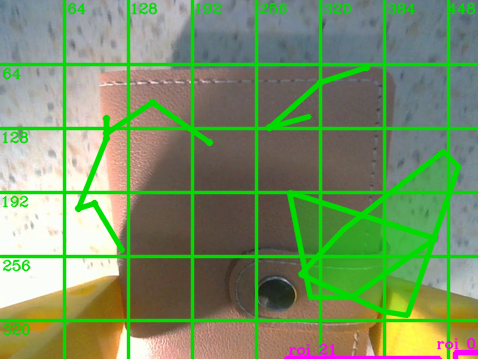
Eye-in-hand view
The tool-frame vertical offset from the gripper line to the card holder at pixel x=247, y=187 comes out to 4.0 centimeters up.
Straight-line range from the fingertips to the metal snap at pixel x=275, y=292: 2.4 centimeters.
